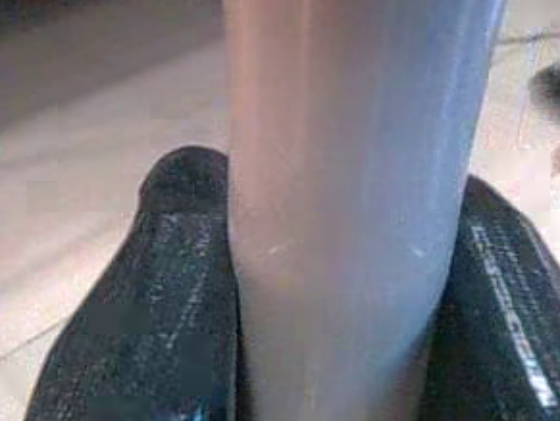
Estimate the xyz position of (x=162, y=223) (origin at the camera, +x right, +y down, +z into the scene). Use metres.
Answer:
(-0.010, 0.001, 0.068)

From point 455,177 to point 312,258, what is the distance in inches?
0.50

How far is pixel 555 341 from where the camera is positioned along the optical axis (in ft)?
0.211

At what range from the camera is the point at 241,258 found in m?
0.068

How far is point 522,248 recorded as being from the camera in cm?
7.2

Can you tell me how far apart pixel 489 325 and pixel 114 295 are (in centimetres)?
3.1

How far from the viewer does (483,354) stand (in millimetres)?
65

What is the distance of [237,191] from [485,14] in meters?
0.024

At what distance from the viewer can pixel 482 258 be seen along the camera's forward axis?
0.232 ft

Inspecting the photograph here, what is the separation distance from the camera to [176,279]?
0.207ft

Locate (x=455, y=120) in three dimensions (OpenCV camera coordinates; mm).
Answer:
(13, -7, 58)

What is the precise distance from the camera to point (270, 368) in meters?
0.072

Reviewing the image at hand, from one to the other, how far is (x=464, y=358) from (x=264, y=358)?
0.68 inches

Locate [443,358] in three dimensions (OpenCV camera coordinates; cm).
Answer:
(1.5, 1.3, 7.3)

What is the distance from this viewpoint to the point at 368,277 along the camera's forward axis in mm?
64

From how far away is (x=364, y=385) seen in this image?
0.237 ft
